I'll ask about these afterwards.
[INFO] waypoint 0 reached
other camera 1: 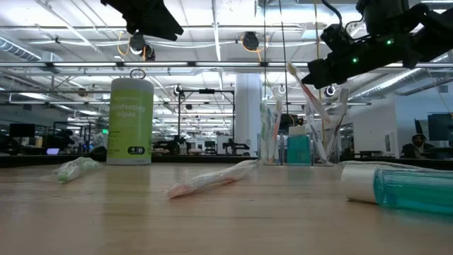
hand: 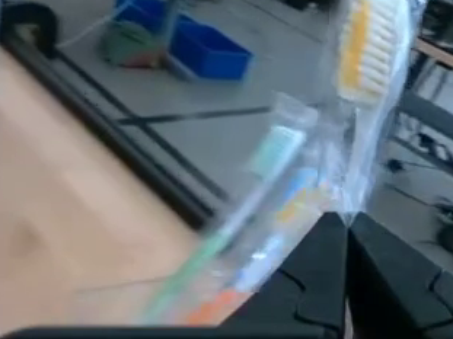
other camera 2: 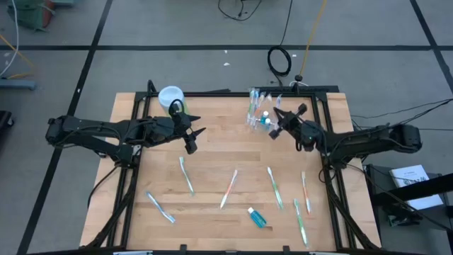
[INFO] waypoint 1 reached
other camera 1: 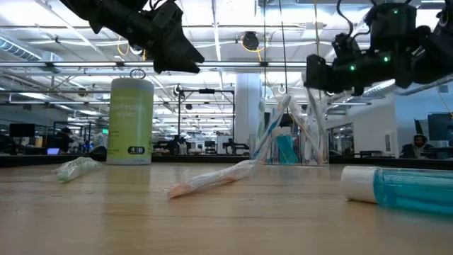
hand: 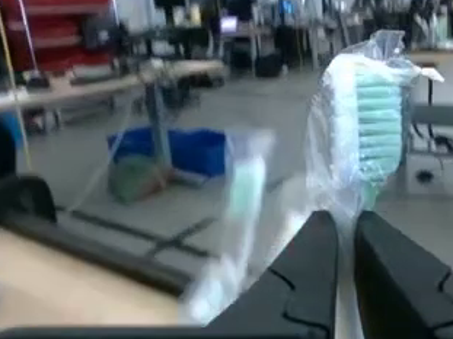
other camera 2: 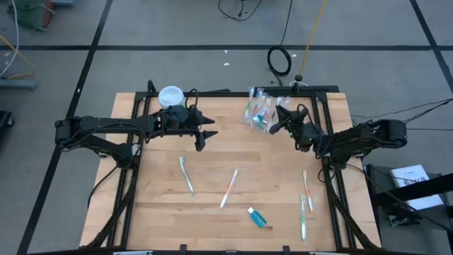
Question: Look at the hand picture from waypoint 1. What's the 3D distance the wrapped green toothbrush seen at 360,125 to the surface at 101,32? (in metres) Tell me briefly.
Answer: From the wrapped green toothbrush seen at 360,125 to the surface at 101,32 it is 5.21 m.

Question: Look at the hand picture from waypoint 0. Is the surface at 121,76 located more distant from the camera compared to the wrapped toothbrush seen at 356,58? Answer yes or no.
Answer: Yes.

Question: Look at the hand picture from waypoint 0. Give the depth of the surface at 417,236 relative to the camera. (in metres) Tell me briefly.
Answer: The distance between the lens and the surface at 417,236 is 2.25 m.

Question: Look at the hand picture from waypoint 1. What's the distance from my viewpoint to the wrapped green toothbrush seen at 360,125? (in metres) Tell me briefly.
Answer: The z-distance from the camera to the wrapped green toothbrush seen at 360,125 is 0.11 m.

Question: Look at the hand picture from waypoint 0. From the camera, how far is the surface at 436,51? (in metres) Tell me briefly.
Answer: The surface at 436,51 sits 2.31 m from the camera.

